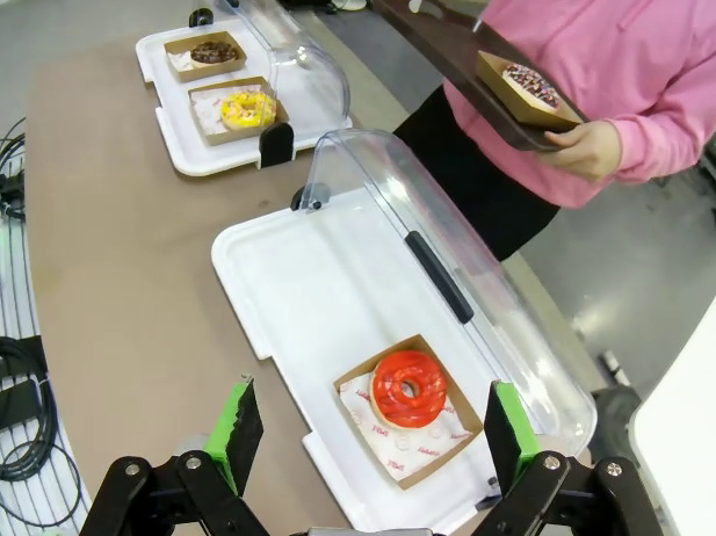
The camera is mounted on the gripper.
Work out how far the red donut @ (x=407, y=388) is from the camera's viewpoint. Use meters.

0.479 meters

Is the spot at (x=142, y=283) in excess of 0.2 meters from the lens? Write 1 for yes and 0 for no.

1

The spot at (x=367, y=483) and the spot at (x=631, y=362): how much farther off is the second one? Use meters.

1.364 meters

